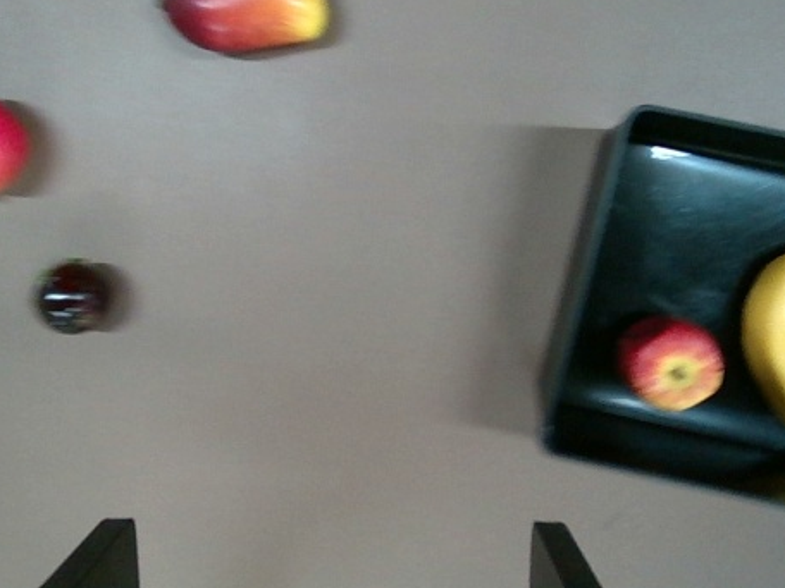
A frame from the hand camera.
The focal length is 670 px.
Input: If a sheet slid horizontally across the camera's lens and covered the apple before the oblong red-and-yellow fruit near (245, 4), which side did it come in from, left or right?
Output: Right.
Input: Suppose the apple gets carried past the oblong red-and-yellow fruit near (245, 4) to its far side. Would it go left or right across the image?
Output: Left.
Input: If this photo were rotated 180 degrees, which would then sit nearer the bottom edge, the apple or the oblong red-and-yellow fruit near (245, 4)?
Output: The oblong red-and-yellow fruit.
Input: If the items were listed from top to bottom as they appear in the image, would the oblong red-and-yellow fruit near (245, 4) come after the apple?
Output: No.
